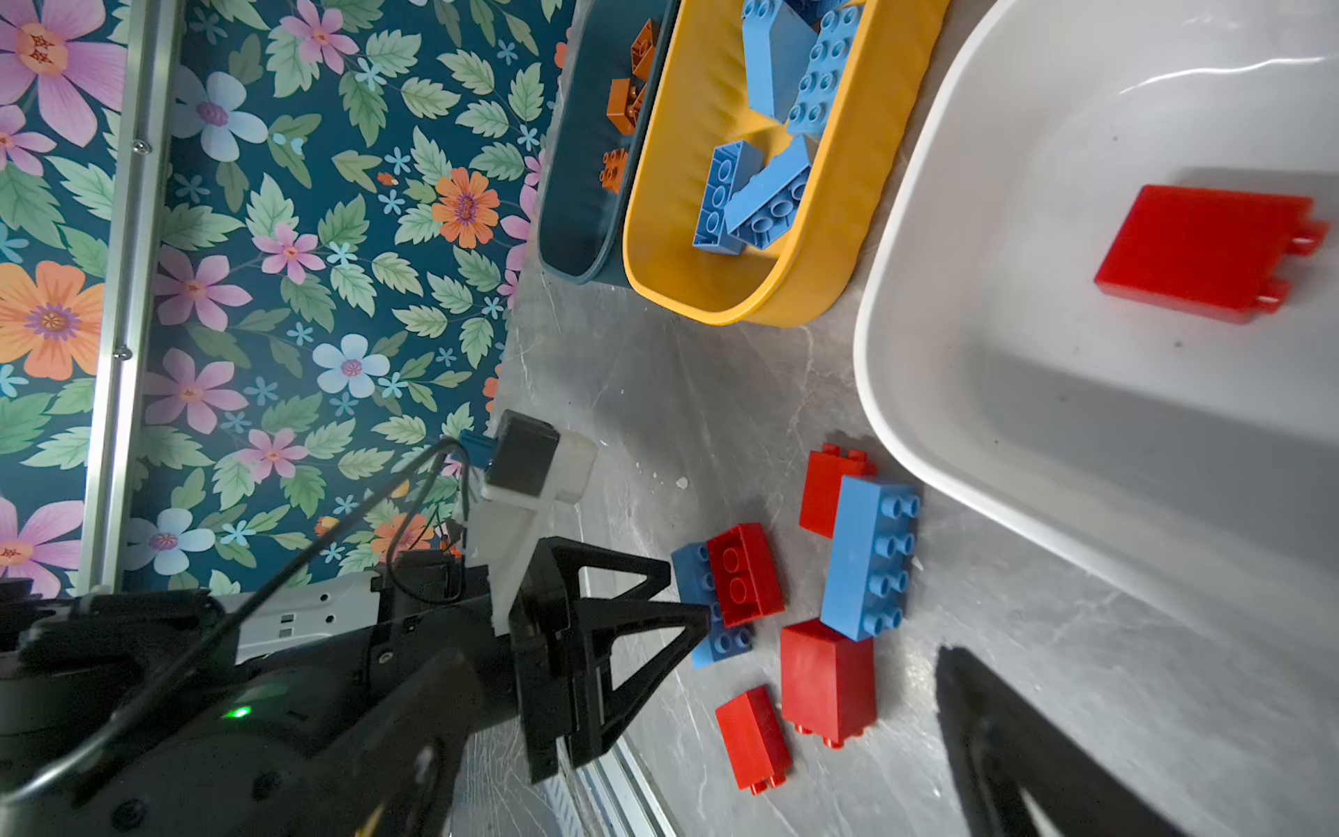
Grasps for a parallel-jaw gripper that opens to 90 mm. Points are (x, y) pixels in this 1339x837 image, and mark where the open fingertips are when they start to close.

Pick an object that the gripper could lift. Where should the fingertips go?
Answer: [[713, 698], [815, 787]]

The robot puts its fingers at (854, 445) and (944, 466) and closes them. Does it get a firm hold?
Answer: No

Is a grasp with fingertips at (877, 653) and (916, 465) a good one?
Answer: No

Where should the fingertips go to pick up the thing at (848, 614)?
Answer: [[824, 531], [960, 549]]

